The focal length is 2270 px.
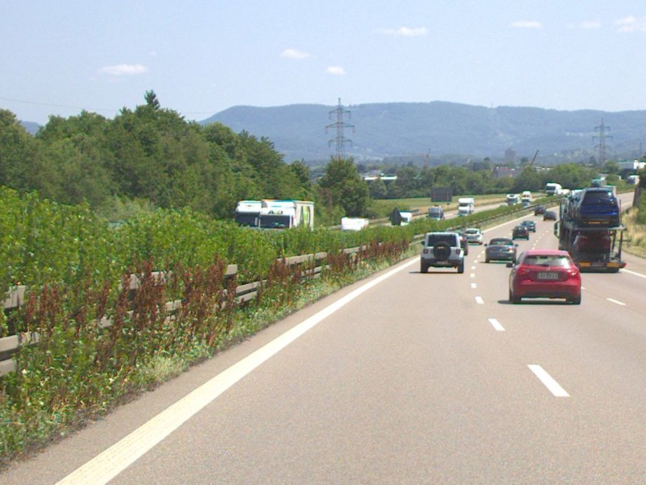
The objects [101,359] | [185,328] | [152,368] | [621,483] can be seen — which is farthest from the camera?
[185,328]

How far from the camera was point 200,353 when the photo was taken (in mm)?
27971

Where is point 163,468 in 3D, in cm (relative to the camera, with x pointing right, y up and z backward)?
(-107, -152, -1537)

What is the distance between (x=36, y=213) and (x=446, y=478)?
267 inches

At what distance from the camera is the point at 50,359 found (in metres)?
18.5

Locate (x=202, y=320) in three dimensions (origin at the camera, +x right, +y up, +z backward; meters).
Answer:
(-1.50, -0.97, -28.31)

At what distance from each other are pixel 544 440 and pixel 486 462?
177 cm

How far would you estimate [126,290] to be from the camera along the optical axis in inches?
937

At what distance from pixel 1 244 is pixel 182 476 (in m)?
4.10

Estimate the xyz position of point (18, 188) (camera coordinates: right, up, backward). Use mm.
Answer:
(-2626, 463, -19758)

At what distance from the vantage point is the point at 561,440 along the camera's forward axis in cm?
1771

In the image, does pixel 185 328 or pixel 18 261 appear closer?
pixel 18 261

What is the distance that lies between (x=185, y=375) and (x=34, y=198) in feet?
15.0

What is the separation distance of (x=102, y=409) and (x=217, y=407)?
1.57 metres

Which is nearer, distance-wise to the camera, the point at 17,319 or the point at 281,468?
the point at 281,468

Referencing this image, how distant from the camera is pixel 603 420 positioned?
19472 mm

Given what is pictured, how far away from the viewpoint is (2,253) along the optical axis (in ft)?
59.8

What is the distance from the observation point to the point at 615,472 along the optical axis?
50.7 ft

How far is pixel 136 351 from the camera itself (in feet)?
67.6

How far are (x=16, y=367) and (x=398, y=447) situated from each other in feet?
11.1

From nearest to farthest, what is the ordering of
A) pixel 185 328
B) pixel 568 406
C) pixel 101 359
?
1. pixel 101 359
2. pixel 568 406
3. pixel 185 328

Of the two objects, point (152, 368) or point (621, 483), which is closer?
point (621, 483)

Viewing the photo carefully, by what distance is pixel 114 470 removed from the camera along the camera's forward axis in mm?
15238
